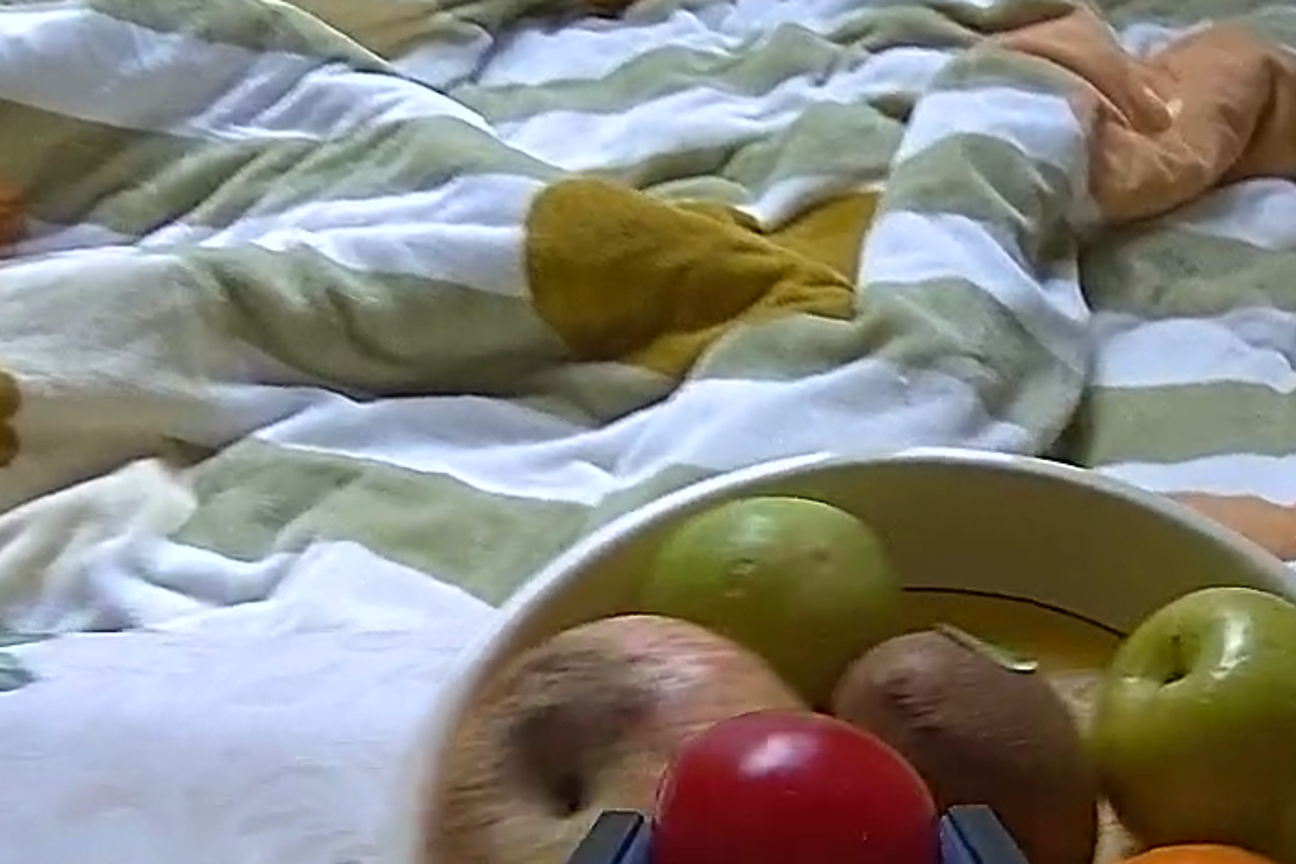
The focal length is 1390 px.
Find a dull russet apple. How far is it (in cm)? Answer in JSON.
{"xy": [592, 740], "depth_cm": 20.3}
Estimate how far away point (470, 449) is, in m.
0.60
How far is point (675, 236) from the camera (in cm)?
63.7
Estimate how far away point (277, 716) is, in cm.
28.4
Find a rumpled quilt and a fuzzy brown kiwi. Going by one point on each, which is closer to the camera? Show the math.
Rumpled quilt: at (425, 165), depth ≈ 67.8 cm
Fuzzy brown kiwi: at (966, 740), depth ≈ 20.9 cm
Compare the depths: 20.9 < 67.8
Closer to the camera: fuzzy brown kiwi
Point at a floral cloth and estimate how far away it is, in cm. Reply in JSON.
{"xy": [54, 777], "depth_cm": 26.8}
